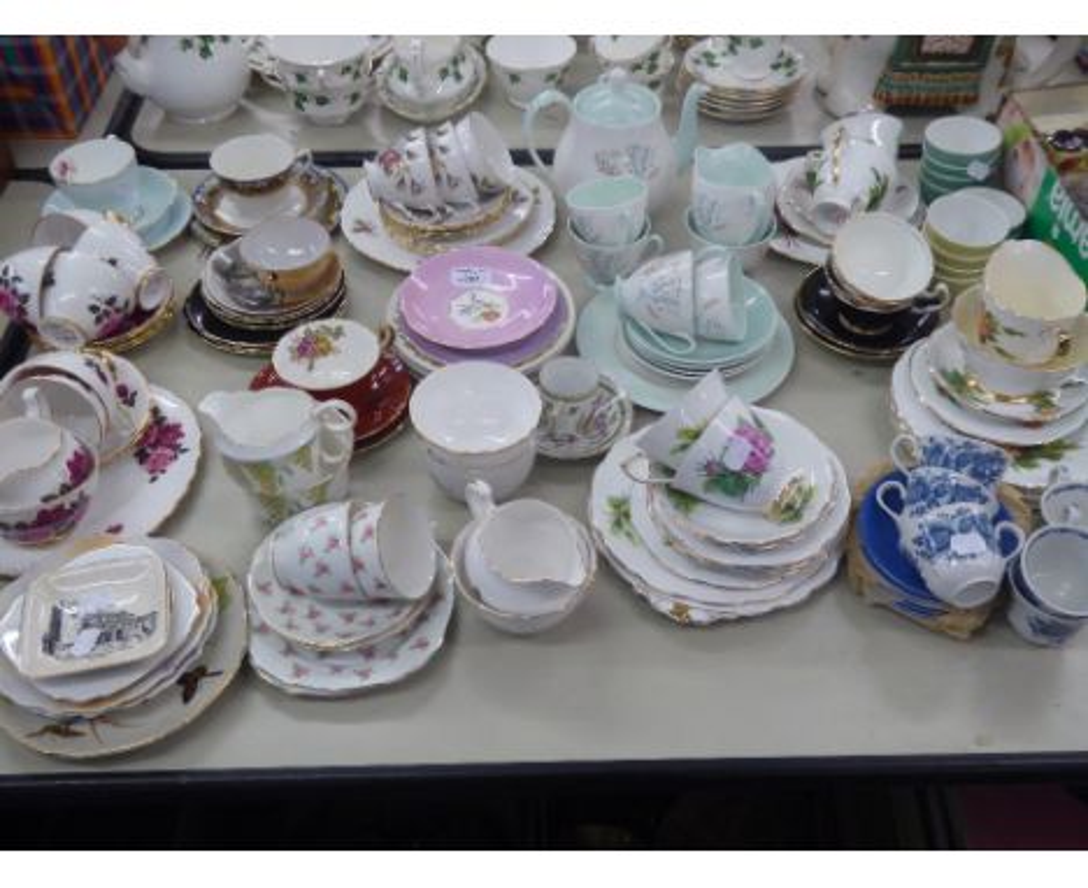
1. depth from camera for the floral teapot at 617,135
1756 mm
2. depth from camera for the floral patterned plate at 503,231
1814 mm
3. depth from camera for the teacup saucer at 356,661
1439 mm
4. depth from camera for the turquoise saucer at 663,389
1641 mm
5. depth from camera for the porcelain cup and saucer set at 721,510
1486 mm
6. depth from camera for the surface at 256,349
1707 mm
